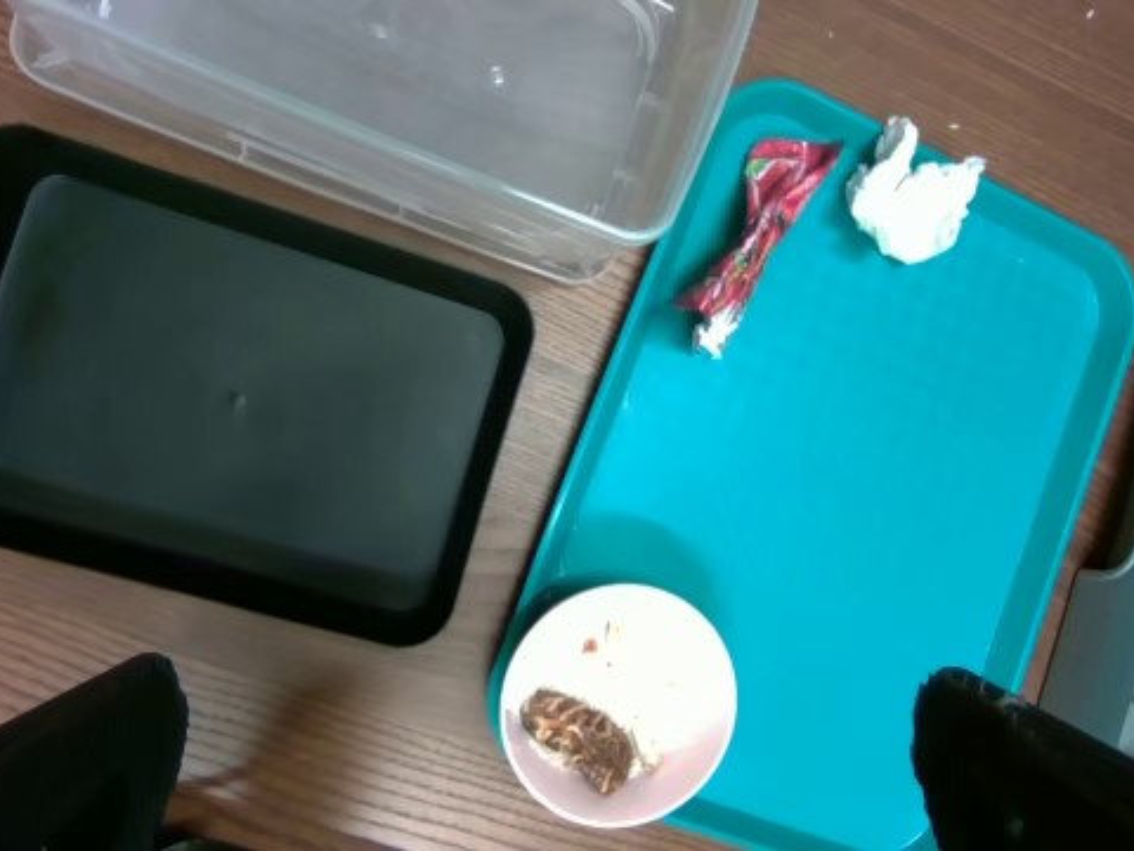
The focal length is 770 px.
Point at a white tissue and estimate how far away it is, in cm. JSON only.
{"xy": [910, 202], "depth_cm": 42.5}
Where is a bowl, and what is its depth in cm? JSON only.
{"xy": [622, 648], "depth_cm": 41.0}
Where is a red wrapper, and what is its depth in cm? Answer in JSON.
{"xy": [790, 164], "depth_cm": 42.2}
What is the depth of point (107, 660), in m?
0.380
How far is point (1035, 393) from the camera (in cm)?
47.4
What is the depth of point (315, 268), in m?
0.399
